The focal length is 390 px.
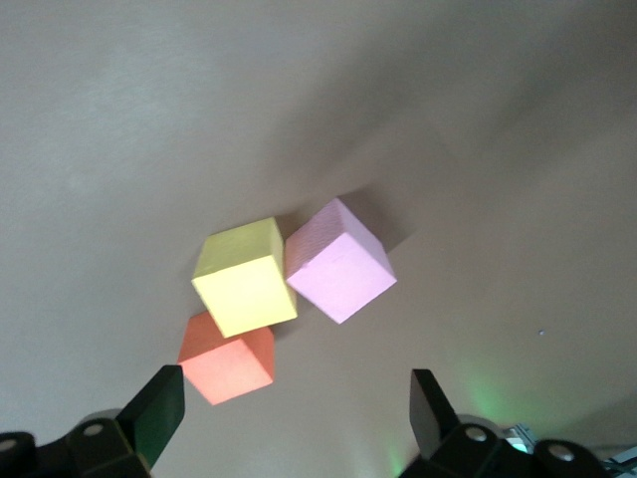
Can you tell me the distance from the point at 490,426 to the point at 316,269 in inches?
14.83

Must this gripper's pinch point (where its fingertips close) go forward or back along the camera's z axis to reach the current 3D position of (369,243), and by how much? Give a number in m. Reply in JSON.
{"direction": "forward", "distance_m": 0.141}

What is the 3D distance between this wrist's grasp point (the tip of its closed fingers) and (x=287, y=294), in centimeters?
12.6

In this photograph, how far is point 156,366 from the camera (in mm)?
393

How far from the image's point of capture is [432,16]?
0.854 ft

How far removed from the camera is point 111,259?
1.073ft

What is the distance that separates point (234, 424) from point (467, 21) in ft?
1.509

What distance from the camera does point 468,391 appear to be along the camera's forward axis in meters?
0.469

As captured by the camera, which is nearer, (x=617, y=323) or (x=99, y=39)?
(x=99, y=39)

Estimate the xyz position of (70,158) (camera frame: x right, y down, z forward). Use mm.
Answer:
(-185, -62, 282)

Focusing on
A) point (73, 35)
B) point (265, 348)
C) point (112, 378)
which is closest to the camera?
point (73, 35)

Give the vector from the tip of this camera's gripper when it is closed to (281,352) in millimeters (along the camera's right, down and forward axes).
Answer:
(-32, 51, 237)

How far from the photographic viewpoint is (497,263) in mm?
373

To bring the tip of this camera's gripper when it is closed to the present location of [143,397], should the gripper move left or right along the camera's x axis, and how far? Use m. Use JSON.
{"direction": "left", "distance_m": 0.047}

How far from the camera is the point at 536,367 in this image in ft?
1.508

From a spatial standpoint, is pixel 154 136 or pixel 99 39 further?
pixel 154 136

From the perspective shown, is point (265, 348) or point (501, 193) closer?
point (501, 193)

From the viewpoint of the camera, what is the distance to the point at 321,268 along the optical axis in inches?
11.15

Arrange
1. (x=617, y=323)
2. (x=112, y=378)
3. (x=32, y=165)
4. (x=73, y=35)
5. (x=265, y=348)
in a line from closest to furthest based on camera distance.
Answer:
1. (x=73, y=35)
2. (x=32, y=165)
3. (x=265, y=348)
4. (x=112, y=378)
5. (x=617, y=323)

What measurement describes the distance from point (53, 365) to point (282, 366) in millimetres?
226

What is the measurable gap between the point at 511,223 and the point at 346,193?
0.516ft

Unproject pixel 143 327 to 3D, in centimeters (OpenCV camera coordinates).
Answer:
(-16.9, 8.0, 36.6)

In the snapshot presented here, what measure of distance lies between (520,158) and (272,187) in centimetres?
20.7

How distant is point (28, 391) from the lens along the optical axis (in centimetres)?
39.1

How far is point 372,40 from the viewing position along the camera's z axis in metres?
0.264

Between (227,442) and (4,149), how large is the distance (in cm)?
38.3

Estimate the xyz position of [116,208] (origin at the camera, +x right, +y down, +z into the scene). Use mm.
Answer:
(-163, -28, 305)
